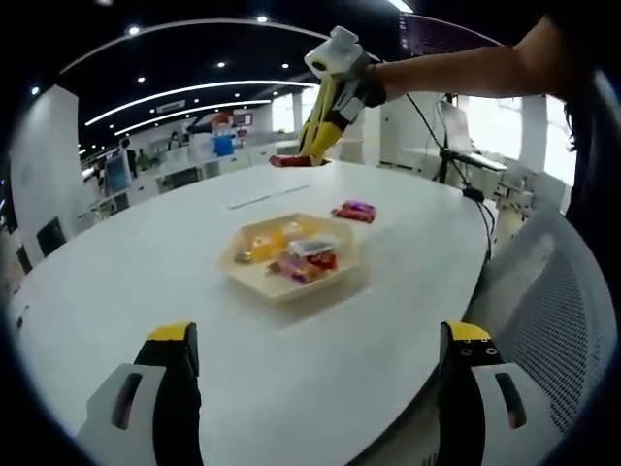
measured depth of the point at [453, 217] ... 44.6 cm
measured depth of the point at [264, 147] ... 249.5 cm
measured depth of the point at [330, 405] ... 13.2 cm
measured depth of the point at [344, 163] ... 106.9 cm
